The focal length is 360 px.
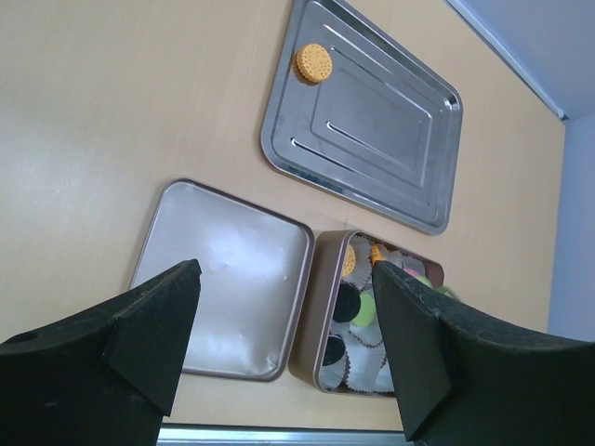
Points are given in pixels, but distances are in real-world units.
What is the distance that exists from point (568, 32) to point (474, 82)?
200 mm

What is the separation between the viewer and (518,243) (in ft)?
2.365

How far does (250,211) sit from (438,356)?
33.7cm

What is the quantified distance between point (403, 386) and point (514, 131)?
78.6 centimetres

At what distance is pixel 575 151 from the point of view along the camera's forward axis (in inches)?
33.35

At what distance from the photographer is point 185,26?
1.219 feet

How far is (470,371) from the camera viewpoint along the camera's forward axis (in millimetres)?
66

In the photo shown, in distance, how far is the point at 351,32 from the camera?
498mm

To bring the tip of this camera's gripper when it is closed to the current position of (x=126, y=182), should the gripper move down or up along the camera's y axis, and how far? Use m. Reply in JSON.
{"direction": "up", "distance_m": 0.059}

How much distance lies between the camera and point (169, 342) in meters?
0.115

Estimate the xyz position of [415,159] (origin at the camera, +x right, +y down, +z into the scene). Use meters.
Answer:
(0.178, -0.106, 0.560)

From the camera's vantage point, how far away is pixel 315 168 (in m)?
0.454

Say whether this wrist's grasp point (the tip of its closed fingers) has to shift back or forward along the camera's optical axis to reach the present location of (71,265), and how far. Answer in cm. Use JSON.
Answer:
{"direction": "forward", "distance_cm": 16.0}

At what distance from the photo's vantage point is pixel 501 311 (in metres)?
0.678

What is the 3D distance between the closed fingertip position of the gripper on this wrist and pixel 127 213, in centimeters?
24.3

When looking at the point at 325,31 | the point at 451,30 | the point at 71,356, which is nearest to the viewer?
the point at 71,356

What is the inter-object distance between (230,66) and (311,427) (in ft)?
1.416

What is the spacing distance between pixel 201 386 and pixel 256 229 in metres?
0.172

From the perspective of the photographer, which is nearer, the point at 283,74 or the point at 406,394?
the point at 406,394

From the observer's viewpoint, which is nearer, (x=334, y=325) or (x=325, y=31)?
(x=334, y=325)

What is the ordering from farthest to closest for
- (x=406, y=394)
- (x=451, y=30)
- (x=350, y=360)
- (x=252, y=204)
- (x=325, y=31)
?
(x=451, y=30), (x=325, y=31), (x=350, y=360), (x=252, y=204), (x=406, y=394)

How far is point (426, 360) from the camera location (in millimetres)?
89

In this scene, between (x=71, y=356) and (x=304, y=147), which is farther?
(x=304, y=147)

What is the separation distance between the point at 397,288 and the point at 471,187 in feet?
1.971

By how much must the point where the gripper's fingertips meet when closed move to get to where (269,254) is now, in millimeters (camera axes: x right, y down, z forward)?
(-29, 13, 265)

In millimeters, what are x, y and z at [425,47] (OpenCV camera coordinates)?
(204, -294, 587)

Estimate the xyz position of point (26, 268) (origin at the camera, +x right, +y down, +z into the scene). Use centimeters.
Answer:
(-22.2, 3.2, 29.2)
